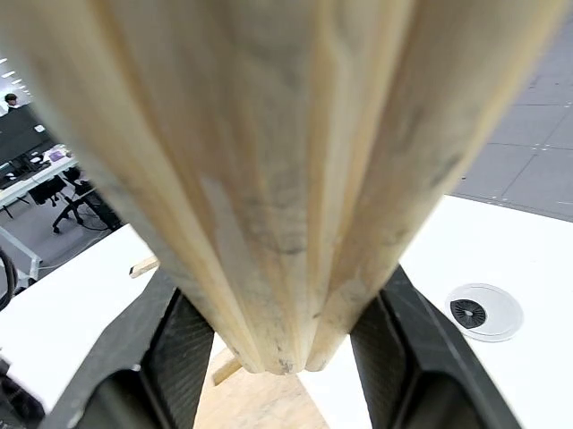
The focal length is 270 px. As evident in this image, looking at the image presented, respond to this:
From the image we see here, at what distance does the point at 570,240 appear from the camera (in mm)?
255

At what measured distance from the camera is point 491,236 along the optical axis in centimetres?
29.1

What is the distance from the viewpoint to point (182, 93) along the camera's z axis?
37mm

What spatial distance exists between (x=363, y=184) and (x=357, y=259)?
0.018 metres

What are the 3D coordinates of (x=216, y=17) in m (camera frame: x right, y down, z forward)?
(-0.008, -0.025, 0.032)

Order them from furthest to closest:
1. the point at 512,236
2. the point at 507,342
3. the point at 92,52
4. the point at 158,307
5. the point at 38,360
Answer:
the point at 38,360 > the point at 512,236 > the point at 507,342 > the point at 158,307 > the point at 92,52

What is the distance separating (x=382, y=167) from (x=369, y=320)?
1.52 inches

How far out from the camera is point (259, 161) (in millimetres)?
43

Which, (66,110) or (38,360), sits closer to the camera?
(66,110)

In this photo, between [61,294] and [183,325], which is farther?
[61,294]

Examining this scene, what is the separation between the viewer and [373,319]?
0.213 feet

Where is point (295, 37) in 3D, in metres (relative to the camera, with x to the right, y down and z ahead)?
(0.001, -0.024, 0.033)

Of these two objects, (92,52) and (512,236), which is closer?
(92,52)

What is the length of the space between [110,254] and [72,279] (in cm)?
8.9

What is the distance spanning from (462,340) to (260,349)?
0.054m

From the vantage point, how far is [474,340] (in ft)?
0.749

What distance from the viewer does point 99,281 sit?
526 mm

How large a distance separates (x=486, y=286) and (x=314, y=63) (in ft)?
0.976

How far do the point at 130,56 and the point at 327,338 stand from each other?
0.251 ft

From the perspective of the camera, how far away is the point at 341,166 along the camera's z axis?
0.149 ft

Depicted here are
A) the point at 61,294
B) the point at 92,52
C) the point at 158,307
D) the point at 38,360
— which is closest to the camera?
the point at 92,52

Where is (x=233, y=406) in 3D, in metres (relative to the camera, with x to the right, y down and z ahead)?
(-0.043, 0.150, 0.235)

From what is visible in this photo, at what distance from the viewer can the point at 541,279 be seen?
24.2 centimetres
